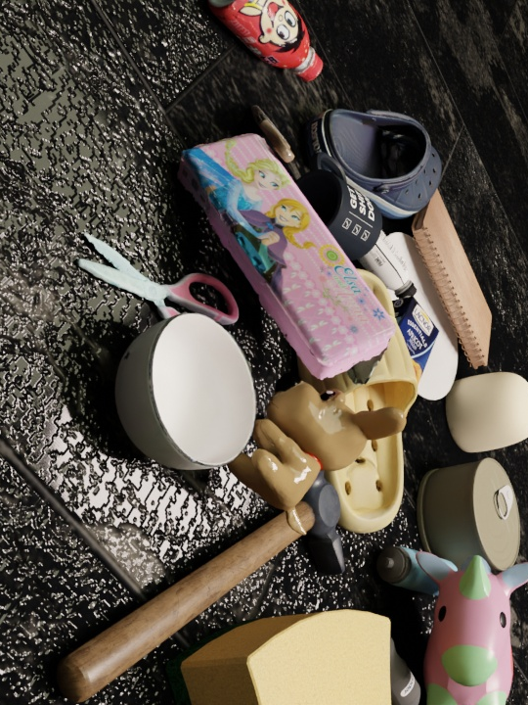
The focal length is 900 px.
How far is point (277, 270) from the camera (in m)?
0.731
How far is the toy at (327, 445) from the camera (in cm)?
71.5
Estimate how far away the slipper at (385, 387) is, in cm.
85.7
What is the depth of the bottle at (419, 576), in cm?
94.0
